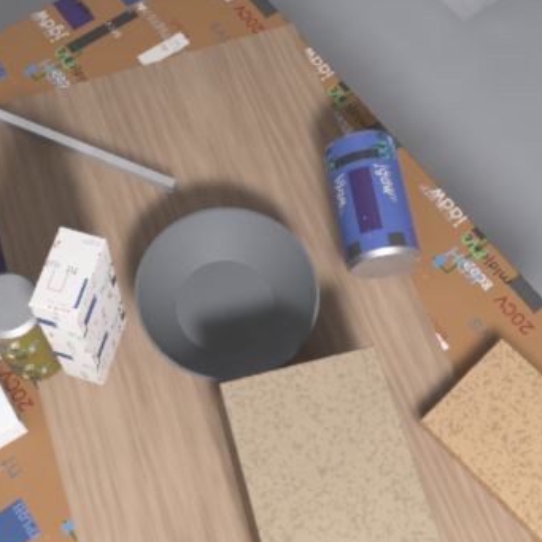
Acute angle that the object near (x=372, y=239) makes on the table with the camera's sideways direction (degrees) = 81
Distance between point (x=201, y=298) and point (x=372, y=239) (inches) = 6.3
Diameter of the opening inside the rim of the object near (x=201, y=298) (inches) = 6.0
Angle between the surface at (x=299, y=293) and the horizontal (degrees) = 52
